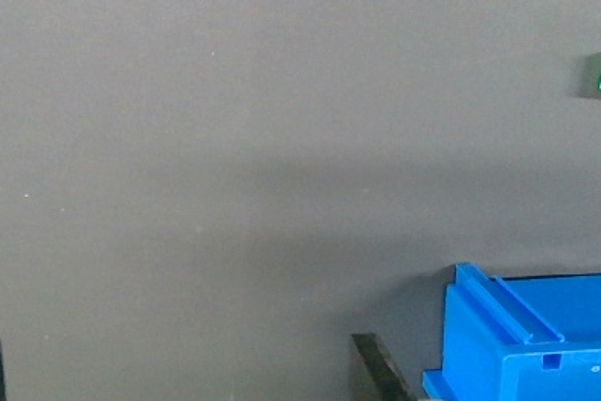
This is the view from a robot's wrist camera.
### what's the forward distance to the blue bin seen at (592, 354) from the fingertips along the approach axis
248 mm

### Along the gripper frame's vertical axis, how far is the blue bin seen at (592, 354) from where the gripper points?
Down 105 mm

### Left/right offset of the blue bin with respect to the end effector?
Right 280 mm

